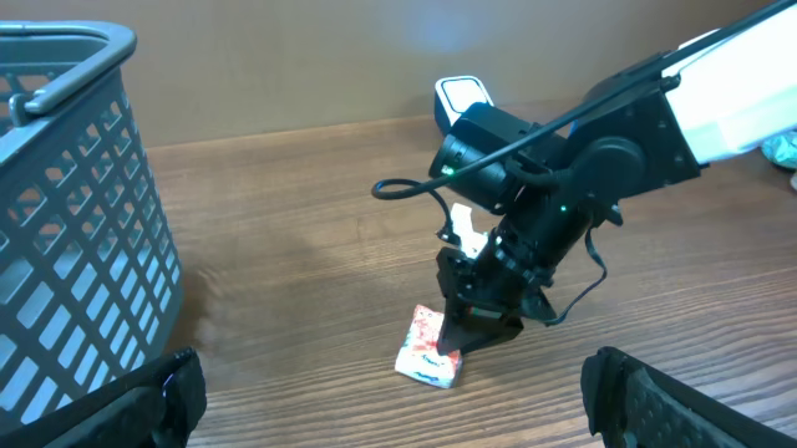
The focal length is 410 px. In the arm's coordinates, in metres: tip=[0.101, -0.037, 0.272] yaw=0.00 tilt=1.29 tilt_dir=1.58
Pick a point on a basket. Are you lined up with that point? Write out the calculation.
Basket: pixel (90, 261)
Going straight down, the gripper lands: below the image
Error right in the image ≈ -0.215 m
Error up in the image ≈ 0.138 m
Image right, in the arm's axes = (cos(yaw), sin(yaw)) = (cos(0.00), sin(0.00)) = (1.000, 0.000)
Image up, in the arm's axes = (-sin(yaw), cos(yaw)) = (0.000, 1.000)
Move = error right × image right + error up × image up = -0.215 × (1.000, 0.000) + 0.138 × (0.000, 1.000) = (-0.215, 0.138) m
New position = tip + move = (0.101, -0.037) + (-0.215, 0.138) = (-0.114, 0.101) m
Distance to move = √((-0.215)² + 0.138²) = 0.255 m
Lined up (within 0.02 m)? 0.255 ≥ 0.02, so no
